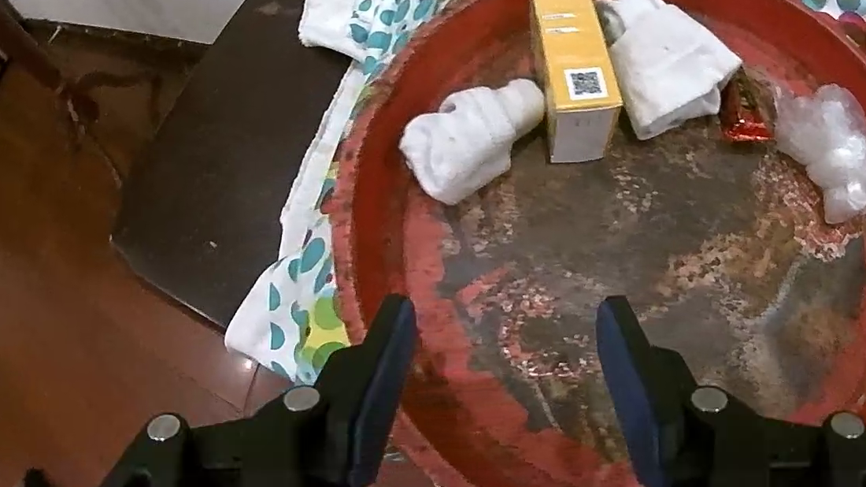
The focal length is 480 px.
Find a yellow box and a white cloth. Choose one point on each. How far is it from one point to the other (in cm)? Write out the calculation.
Yellow box: pixel (571, 57), depth ≈ 21.7 cm
White cloth: pixel (457, 149), depth ≈ 20.9 cm
Gap across the image ≈ 6.7 cm
Depth gap = 21.7 - 20.9 = 0.8 cm
Straight-line distance = √(gap across the image² + depth gap²) = √(6.7² + 0.8²) = 6.7 cm
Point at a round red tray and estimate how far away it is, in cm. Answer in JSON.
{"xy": [812, 320], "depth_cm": 20.4}
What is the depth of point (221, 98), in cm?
46.6
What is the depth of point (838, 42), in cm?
23.9
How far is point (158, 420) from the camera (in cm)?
6.2
